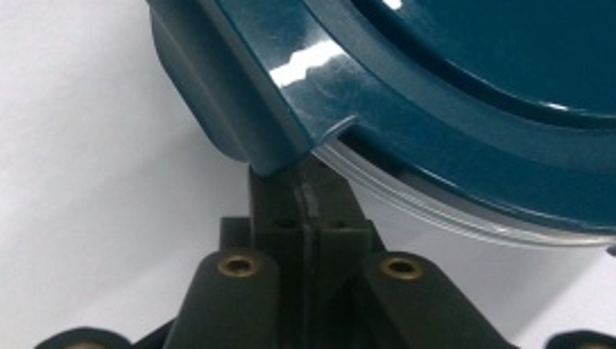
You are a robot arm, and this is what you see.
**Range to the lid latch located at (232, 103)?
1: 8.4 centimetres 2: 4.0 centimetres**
1

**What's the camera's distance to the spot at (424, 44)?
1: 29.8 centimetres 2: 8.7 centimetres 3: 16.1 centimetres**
2

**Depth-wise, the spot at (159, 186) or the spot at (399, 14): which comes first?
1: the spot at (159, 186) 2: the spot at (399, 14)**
2

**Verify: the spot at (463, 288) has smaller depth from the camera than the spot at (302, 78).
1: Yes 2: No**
2

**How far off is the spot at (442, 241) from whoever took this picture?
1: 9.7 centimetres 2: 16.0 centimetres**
2

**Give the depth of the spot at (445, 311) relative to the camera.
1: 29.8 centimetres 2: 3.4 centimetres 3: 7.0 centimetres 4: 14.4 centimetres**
3

